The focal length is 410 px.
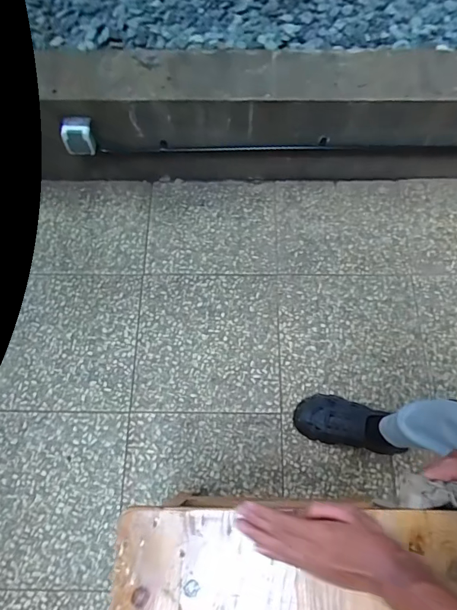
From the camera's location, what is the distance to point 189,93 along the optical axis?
105.7 centimetres

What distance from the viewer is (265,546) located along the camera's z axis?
0.49 metres

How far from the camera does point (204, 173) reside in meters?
1.31

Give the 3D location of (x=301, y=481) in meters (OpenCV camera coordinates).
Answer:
(0.180, 0.437, 1.012)

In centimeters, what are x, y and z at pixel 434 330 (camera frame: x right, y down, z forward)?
(57.6, 7.0, 114.0)

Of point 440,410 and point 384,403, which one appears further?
point 384,403

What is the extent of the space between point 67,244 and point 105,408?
522 millimetres

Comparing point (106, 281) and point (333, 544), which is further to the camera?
point (106, 281)

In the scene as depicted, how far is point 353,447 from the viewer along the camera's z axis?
1032 mm

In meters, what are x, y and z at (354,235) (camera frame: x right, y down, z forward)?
(0.384, -0.213, 1.249)

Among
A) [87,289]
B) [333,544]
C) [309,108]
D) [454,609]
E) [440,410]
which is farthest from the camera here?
[87,289]

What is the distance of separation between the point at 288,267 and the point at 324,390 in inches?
14.57

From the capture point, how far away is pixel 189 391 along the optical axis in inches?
43.00

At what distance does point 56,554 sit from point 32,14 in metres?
1.44

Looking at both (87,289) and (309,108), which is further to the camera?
(87,289)

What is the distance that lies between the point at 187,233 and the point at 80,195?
1.236 feet

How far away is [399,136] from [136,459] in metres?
1.13

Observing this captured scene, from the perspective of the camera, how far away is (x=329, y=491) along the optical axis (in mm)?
1001

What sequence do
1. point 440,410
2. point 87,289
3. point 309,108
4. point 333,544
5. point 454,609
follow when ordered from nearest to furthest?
point 454,609 → point 333,544 → point 440,410 → point 309,108 → point 87,289

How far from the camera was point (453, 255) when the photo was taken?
1223 mm

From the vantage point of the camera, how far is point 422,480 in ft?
1.74

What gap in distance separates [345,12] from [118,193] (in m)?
0.86

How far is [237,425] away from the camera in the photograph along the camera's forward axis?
1061mm
